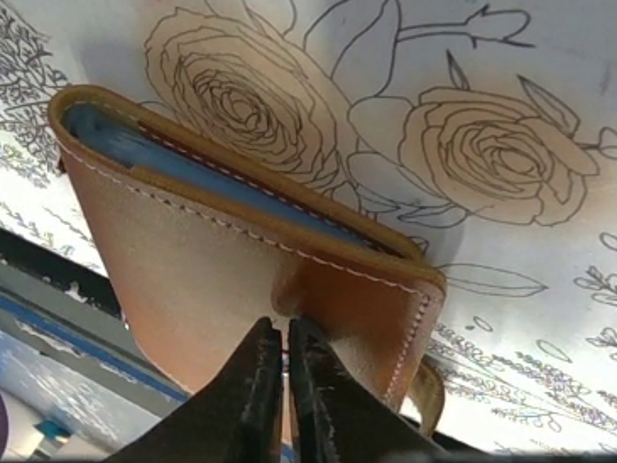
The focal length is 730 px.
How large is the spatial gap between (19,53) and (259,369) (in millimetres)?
81

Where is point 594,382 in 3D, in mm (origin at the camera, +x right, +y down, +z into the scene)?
(52, 28, 133)

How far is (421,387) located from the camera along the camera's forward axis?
0.547 feet

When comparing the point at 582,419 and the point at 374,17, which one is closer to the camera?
the point at 374,17

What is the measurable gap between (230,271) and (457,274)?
43 millimetres

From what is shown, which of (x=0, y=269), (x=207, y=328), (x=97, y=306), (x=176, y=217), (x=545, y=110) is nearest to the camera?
(x=545, y=110)

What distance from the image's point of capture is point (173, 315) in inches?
6.67

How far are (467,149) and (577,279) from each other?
0.029m

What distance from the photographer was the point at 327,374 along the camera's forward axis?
0.357 ft

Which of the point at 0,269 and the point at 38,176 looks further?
the point at 0,269

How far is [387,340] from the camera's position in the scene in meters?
0.130

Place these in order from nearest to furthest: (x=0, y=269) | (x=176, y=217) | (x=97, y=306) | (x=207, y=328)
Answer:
1. (x=176, y=217)
2. (x=207, y=328)
3. (x=97, y=306)
4. (x=0, y=269)

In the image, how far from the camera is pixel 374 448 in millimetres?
81

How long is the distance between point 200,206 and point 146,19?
0.033m

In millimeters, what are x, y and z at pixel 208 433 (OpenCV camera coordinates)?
(-12, 24, 86)

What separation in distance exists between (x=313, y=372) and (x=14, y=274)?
0.218 metres

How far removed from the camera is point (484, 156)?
0.327ft

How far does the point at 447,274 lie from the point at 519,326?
1.6 centimetres

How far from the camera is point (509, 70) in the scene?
8.6 centimetres

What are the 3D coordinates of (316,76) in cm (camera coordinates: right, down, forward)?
(0.1, -2.2, 10.4)

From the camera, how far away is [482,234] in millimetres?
114

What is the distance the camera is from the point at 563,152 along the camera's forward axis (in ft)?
0.302

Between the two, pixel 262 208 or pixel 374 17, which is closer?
pixel 374 17
